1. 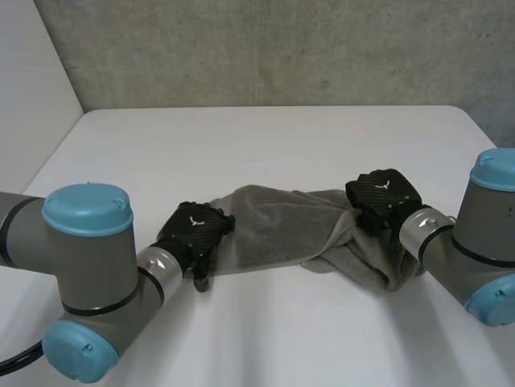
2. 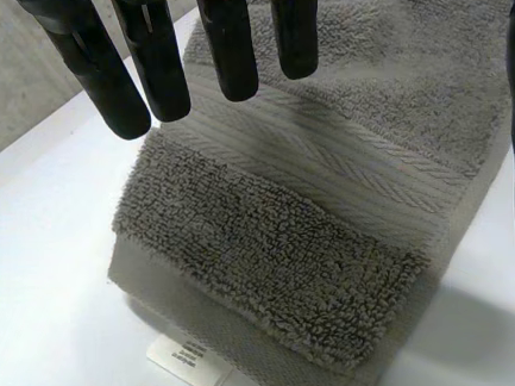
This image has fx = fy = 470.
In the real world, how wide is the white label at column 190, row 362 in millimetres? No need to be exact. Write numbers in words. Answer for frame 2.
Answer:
fourteen millimetres
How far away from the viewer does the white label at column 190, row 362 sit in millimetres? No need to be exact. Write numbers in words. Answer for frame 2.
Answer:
one hundred eighty-three millimetres
